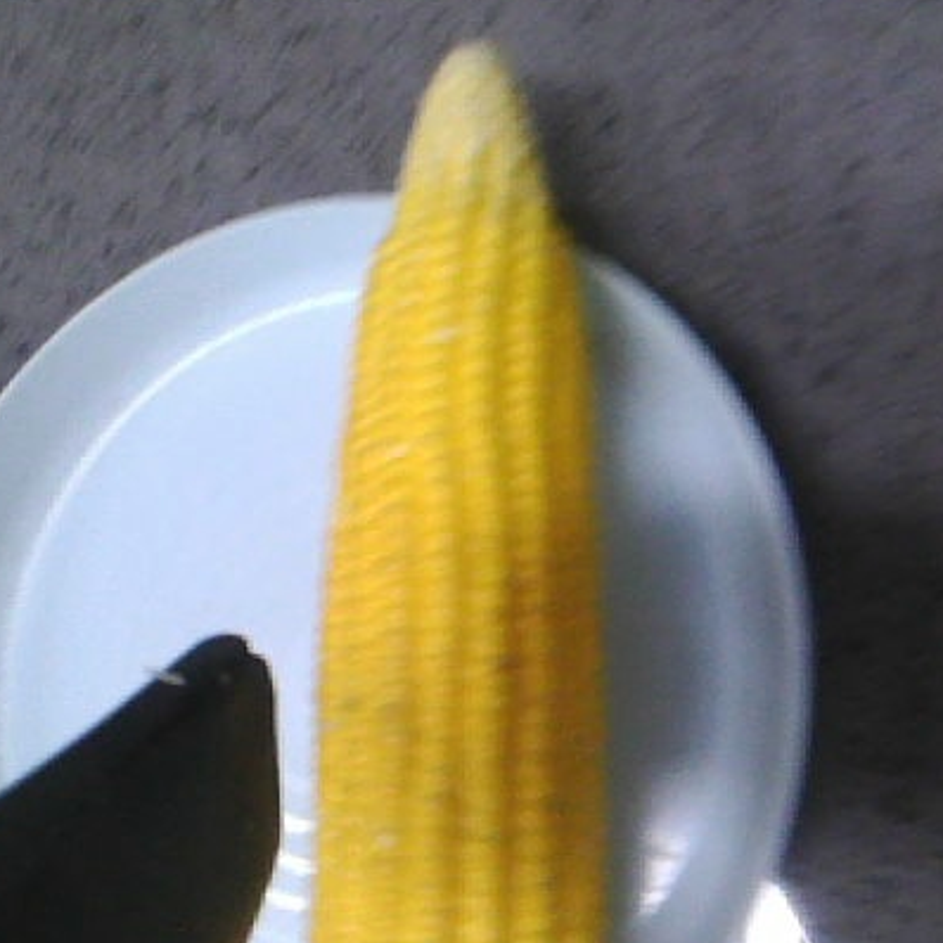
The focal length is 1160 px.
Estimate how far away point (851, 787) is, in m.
0.215
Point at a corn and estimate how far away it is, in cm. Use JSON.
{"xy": [463, 835], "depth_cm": 17.4}
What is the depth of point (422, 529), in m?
0.182
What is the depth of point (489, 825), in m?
0.176
